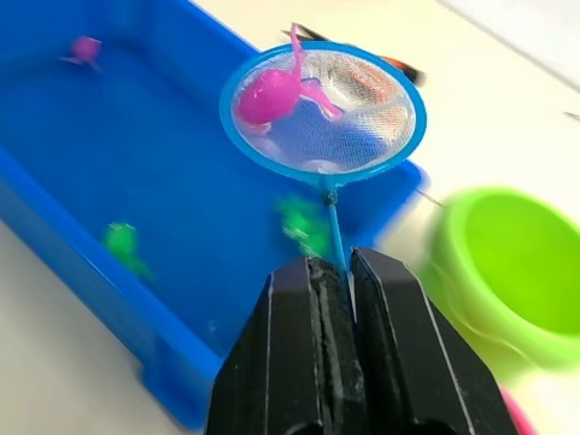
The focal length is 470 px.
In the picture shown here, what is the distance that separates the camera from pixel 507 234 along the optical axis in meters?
0.285

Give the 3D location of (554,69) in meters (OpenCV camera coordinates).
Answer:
(0.353, -0.198, 0.619)

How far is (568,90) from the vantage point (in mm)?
608

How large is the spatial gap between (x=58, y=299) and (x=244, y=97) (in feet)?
0.494

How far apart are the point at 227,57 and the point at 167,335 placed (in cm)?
21.2

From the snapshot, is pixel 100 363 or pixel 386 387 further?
pixel 100 363

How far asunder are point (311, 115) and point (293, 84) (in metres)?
0.014

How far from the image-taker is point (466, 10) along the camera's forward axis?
0.651 m

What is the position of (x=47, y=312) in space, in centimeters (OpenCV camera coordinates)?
(-12.4, 4.9, 24.1)

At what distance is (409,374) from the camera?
5.9 cm

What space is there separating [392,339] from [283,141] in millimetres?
122

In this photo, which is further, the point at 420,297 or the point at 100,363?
the point at 100,363

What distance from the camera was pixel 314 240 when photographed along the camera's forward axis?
0.296 metres

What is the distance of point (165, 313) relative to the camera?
198mm

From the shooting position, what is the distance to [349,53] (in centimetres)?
19.2

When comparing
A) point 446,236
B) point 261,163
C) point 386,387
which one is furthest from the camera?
point 446,236

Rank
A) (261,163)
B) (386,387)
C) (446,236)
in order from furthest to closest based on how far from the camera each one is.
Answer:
1. (446,236)
2. (261,163)
3. (386,387)

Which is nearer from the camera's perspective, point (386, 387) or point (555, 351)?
point (386, 387)

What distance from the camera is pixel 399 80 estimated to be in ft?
0.618

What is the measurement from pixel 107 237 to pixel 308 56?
0.520 feet

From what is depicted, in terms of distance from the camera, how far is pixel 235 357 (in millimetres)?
65

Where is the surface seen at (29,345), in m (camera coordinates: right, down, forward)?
(-0.127, 0.062, 0.229)
